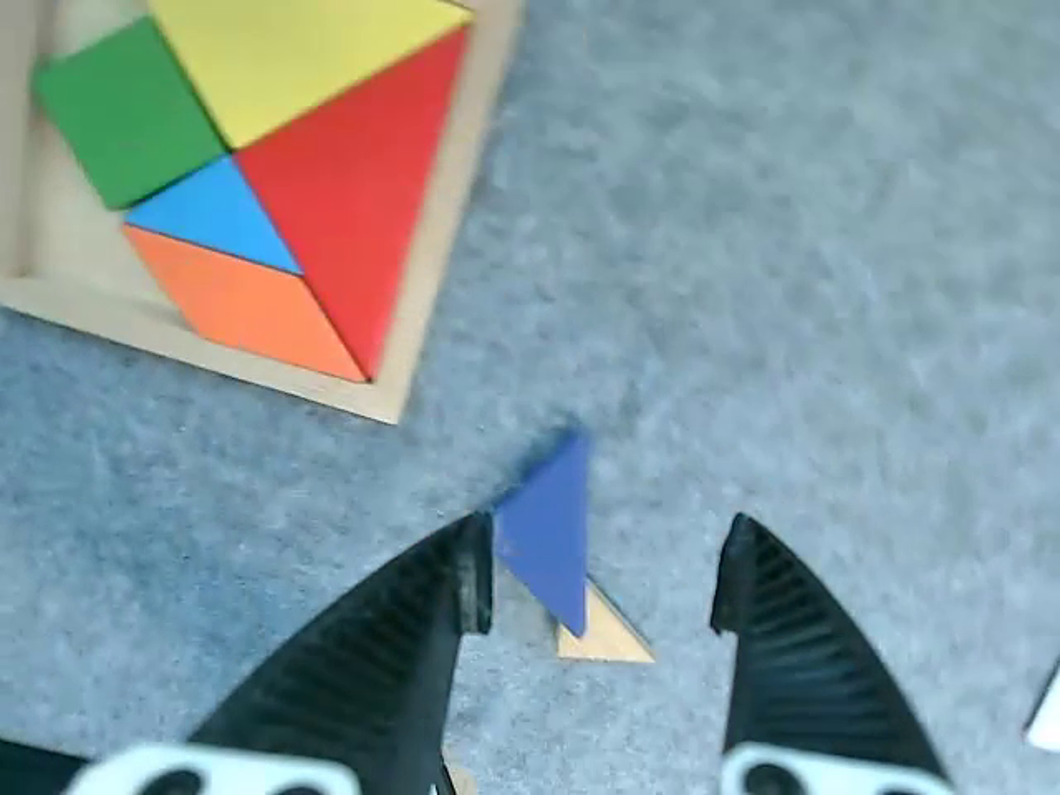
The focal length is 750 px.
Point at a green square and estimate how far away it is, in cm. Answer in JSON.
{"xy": [120, 98], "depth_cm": 18.6}
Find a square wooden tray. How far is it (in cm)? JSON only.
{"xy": [72, 272], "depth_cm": 20.9}
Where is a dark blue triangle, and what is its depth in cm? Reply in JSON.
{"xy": [539, 537], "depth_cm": 23.0}
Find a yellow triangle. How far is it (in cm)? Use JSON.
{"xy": [613, 641], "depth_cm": 24.7}
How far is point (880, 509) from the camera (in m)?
0.236
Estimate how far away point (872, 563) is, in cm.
24.4
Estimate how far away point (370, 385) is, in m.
0.213
